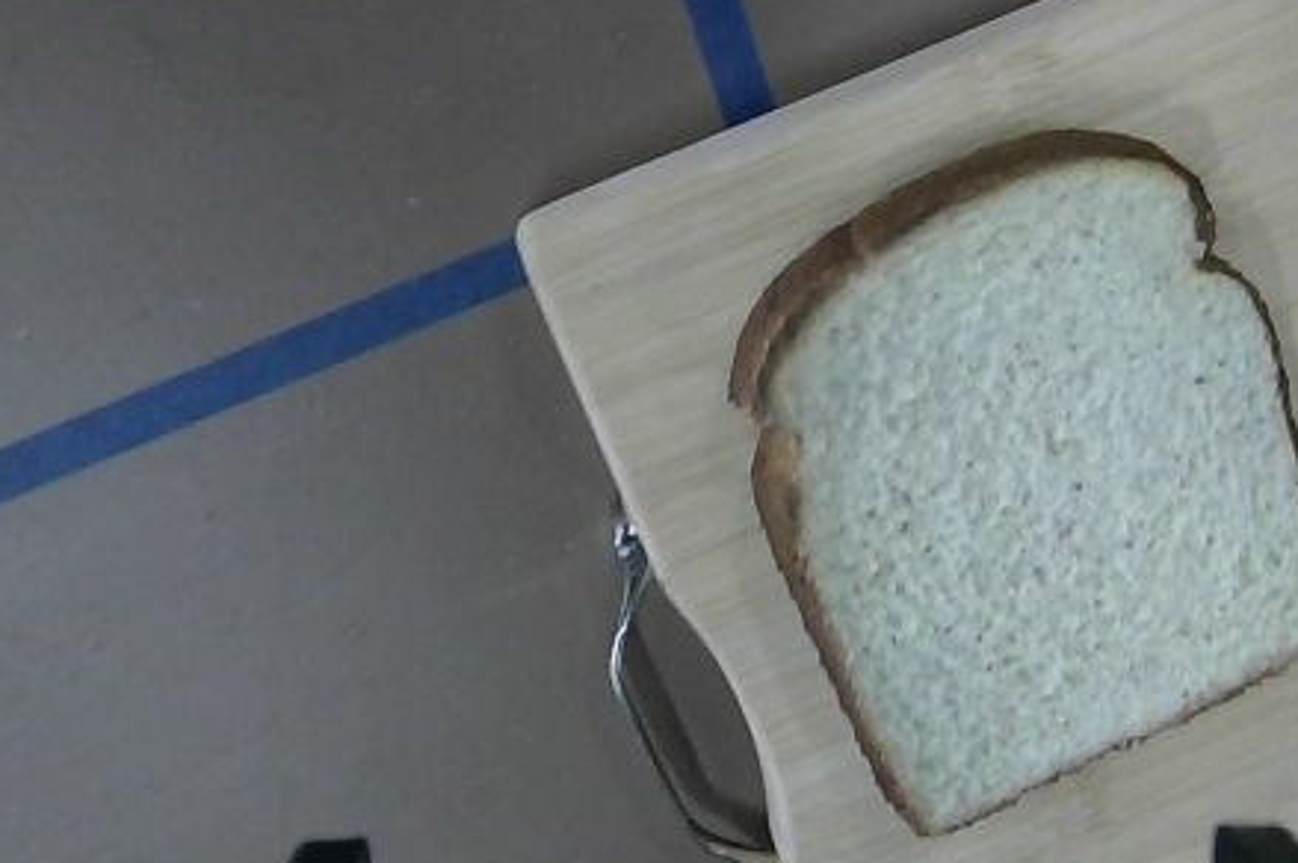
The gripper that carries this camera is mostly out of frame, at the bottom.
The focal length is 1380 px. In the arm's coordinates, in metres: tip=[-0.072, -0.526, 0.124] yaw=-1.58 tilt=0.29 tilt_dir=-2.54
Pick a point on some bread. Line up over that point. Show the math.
Bread: at (1033, 495)
Spot straight below the gripper: (641, 473)
Offset right in the picture: about 0.074 m
Offset up in the picture: about -0.007 m
Picture right, in the arm's axes = (cos(yaw), sin(yaw)) = (cos(-1.58), sin(-1.58)) = (-0.009, -1.000)
Picture up, in the arm's axes = (-sin(yaw), cos(yaw)) = (1.000, -0.009)
Move = offset right * picture right + offset up * picture up = 0.074 * (-0.009, -1.000) + (-0.007) * (1.000, -0.009) = (-0.008, -0.074) m
New position = tip + move = (-0.072, -0.526) + (-0.008, -0.074) = (-0.080, -0.600) m
Distance to move = sqrt((-0.008)^2 + (-0.074)^2) = 0.074 m
Already lined up (within 0.02 m)? 0.074 >= 0.02, so no
